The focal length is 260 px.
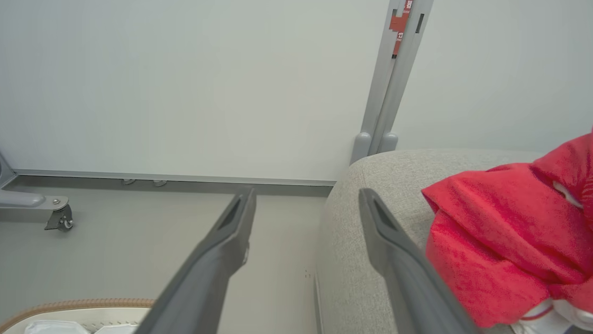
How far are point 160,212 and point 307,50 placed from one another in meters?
0.550

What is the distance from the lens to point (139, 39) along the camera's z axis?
0.511m

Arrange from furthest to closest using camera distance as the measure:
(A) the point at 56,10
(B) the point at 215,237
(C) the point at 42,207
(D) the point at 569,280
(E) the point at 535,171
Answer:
(C) the point at 42,207 → (A) the point at 56,10 → (E) the point at 535,171 → (D) the point at 569,280 → (B) the point at 215,237

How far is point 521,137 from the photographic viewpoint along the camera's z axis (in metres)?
0.665

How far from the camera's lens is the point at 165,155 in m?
0.667

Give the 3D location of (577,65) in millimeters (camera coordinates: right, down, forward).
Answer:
(636, -229, 558)

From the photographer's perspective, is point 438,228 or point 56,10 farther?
point 56,10

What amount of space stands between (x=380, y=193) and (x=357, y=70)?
343 mm

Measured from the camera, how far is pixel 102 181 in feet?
2.565

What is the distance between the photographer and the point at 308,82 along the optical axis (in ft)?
1.874

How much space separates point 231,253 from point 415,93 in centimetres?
62.0

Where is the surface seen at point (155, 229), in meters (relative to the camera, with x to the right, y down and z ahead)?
(-0.353, 0.158, 0.645)

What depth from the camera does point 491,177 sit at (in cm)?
19.2

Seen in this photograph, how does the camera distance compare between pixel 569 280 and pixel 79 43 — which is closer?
pixel 569 280

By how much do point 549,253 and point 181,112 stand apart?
0.641m

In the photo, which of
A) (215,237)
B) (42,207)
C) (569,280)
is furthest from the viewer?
(42,207)

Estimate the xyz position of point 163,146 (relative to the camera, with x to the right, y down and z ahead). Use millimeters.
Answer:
(-333, -50, 652)

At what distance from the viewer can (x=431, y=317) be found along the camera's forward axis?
0.195ft

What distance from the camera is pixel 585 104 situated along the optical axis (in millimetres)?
612

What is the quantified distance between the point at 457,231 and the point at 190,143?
604 millimetres

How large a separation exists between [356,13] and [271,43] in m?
0.172

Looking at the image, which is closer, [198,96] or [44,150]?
[198,96]

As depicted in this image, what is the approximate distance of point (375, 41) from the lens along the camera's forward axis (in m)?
0.529
